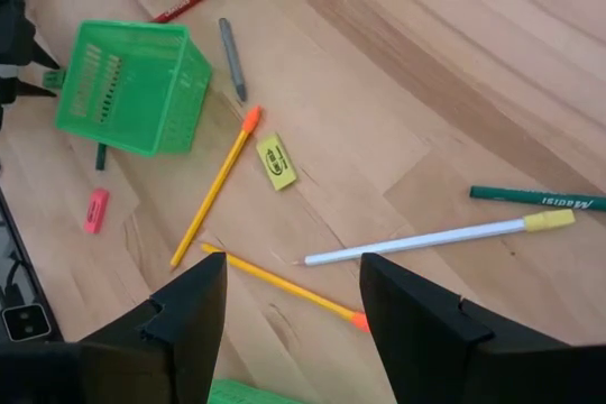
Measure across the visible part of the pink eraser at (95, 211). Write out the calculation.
Real span ≈ 5.1 cm
Opposite edges: (91, 232), (101, 188)
Span in the image = √((101 − 91)² + (232 − 188)²) = 45 px
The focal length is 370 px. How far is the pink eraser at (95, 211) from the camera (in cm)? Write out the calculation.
Distance = focal length × real span ÷ span in the image = 370 × 5.1 ÷ 45 = 41.9 cm
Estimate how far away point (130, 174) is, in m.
0.397
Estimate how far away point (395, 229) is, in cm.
26.3
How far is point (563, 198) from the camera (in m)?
0.216
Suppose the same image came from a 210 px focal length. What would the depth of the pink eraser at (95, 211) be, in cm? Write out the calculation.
Distance = focal length × real span ÷ span in the image = 210 × 5.1 ÷ 45 = 23.8 cm
